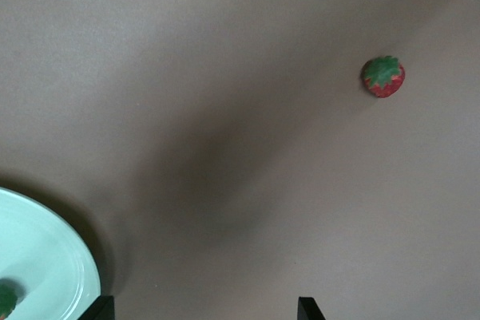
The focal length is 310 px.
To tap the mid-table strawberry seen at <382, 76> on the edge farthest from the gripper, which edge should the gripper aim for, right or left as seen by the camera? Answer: right
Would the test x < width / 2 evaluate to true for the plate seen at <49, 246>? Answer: yes
